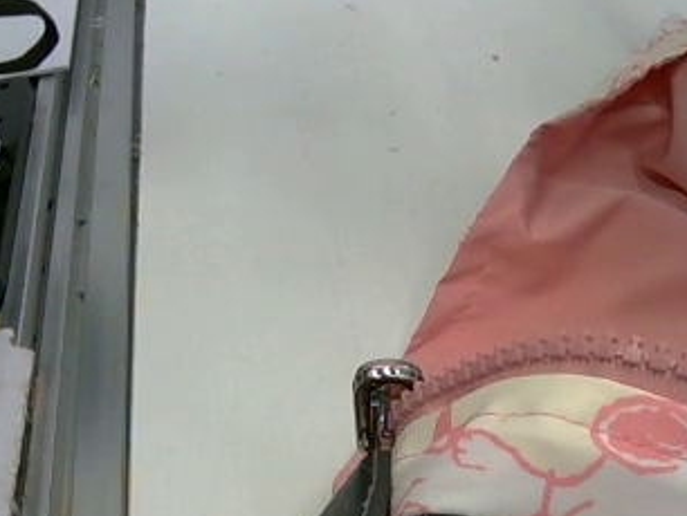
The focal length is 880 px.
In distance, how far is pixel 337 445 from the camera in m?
0.33

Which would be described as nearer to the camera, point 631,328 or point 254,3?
point 631,328

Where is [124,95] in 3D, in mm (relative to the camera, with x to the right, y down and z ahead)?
(-133, -98, 580)

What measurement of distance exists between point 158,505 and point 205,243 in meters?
0.15

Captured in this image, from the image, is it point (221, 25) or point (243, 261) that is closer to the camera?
point (243, 261)

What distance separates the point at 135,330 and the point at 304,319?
0.243 ft

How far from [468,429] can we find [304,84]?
17.09 inches

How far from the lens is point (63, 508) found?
0.33 metres

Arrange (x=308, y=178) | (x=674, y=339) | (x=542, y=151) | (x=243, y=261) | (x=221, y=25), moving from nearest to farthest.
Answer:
(x=674, y=339), (x=542, y=151), (x=243, y=261), (x=308, y=178), (x=221, y=25)

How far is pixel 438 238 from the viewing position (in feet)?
1.35

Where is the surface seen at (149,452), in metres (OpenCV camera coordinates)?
(-0.074, 0.074, 0.338)

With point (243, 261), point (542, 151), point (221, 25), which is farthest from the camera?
point (221, 25)

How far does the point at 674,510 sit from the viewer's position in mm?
118

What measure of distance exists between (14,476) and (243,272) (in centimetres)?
13.2

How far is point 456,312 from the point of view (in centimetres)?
34.7

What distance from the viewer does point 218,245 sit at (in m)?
0.43

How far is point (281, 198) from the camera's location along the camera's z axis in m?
0.45

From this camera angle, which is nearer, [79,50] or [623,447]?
[623,447]

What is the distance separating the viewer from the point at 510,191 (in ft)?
1.21

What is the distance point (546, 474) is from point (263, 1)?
0.56m

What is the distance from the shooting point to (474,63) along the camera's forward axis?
1.738ft

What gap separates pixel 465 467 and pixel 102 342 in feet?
1.03

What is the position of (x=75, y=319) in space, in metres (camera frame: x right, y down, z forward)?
(-0.123, 0.030, 0.422)
